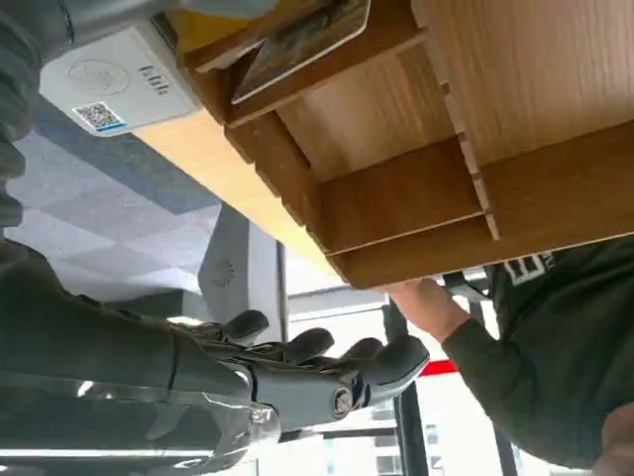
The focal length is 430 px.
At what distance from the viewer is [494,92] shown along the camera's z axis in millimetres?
228

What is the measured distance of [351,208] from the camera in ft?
0.881

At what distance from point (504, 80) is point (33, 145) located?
1767mm

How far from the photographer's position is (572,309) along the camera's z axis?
81.0 cm

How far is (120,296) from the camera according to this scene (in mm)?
3516

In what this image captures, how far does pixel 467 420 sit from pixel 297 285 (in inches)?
69.12

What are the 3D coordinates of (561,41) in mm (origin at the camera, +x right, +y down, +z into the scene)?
(117, -94, 205)

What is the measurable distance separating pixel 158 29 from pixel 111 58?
0.097 feet

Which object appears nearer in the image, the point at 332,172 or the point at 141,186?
the point at 332,172

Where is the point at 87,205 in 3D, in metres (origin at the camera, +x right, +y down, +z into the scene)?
(-1.090, -0.153, 2.015)

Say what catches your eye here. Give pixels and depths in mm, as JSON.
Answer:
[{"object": "card", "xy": [305, 34], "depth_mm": 159}, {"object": "white sensor", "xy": [115, 79], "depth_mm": 240}]

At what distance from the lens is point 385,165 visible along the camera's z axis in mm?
266

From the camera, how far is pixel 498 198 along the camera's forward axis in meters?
0.252

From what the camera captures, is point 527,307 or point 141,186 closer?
point 527,307

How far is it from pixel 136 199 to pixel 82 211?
0.303 meters

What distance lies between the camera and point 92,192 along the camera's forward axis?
1902 millimetres

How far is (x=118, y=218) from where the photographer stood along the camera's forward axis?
2.161 meters

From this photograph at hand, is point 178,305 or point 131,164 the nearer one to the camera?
point 131,164
